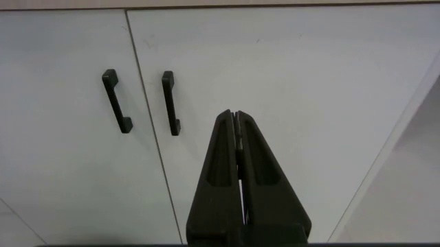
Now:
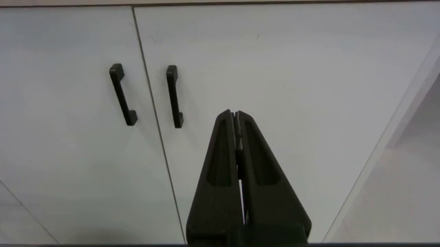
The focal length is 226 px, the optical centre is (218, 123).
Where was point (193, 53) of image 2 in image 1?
[190, 59]
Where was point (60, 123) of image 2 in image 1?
[52, 129]
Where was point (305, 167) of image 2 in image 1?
[306, 173]
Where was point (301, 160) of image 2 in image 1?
[302, 167]
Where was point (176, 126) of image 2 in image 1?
[173, 134]
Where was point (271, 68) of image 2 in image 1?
[272, 73]
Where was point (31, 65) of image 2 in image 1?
[19, 70]
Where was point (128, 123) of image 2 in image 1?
[122, 131]
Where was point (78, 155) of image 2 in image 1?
[71, 162]
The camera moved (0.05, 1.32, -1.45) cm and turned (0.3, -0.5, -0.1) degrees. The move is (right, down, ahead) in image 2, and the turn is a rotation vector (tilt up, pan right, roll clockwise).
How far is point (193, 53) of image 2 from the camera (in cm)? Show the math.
Same point in image 1: (190, 59)
Lens distortion: small
Corrected for the turn = (190, 59) rotated by (-0.3, 0.5, 0.1) degrees = (192, 60)
Shift in y = 60 - 53 = 7 px, too small to triangulate
Depth by eye ≈ 31.6 cm
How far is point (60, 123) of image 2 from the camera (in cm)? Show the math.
Same point in image 1: (52, 129)
Lens distortion: small
Corrected for the turn = (52, 129) rotated by (-0.3, 0.5, 0.1) degrees = (55, 130)
Shift in y = 130 - 123 = 7 px, too small to triangulate
Depth by eye ≈ 40.7 cm
